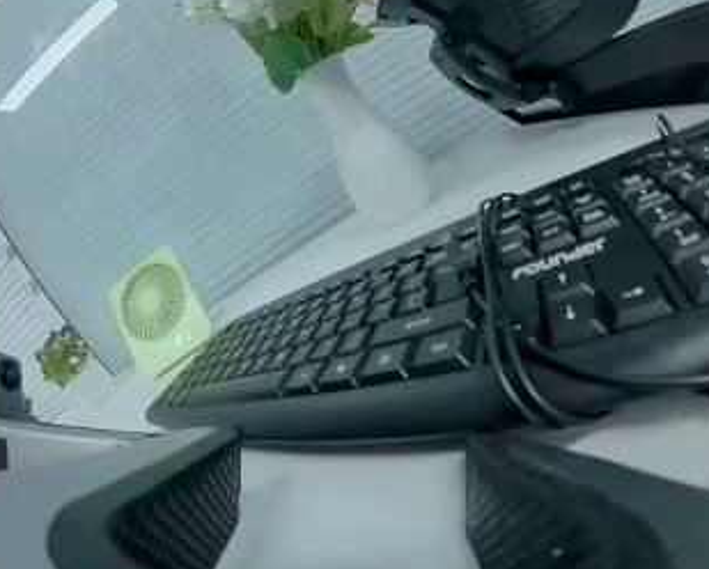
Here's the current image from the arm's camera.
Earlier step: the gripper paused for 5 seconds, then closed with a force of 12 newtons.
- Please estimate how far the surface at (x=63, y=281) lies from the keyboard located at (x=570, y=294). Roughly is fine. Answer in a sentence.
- Taking depth into account, the surface at (x=63, y=281) and the keyboard located at (x=570, y=294) are 802 millimeters apart.
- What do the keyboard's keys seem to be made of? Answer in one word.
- Plastic
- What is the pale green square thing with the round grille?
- A small fan
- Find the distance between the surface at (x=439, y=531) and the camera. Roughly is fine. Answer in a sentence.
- Relative to the camera, the surface at (x=439, y=531) sits at a depth of 91 millimeters.
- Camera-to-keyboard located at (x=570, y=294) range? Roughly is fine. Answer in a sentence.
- In camera coordinates, the keyboard located at (x=570, y=294) has a depth of 96 millimeters.
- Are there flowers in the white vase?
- Yes, there are flowers in the white vase.
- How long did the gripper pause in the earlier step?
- 5 seconds
